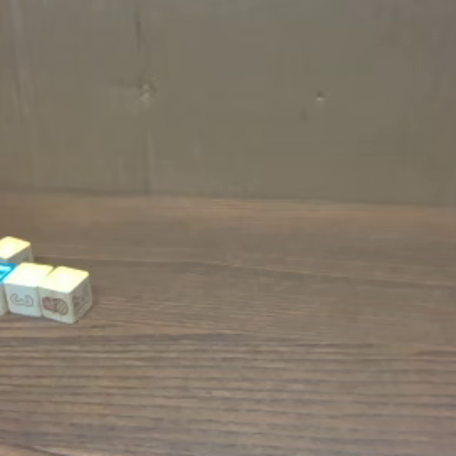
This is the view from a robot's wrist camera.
Estimate the white ice-cream block @ (66,292)'s real width, not how big it looks in the image. I need it in centimeters. Roughly is fine. Leave out the unit.
4
